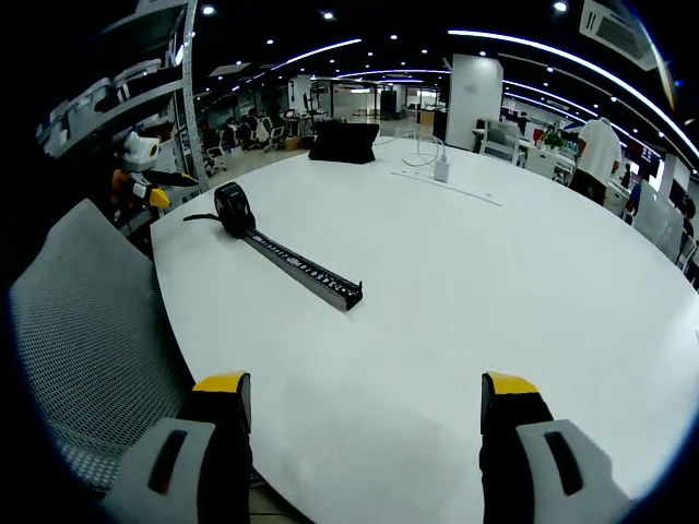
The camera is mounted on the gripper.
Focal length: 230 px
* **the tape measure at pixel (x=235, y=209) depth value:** 330 mm
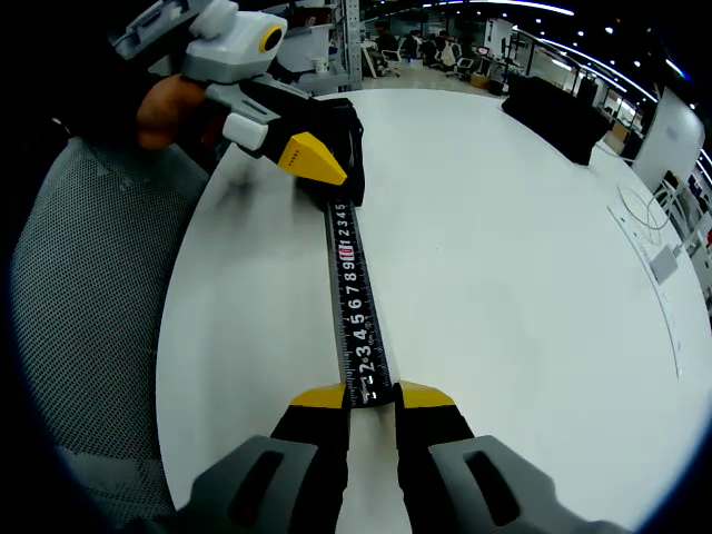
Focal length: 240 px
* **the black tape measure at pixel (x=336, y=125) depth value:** 154 mm
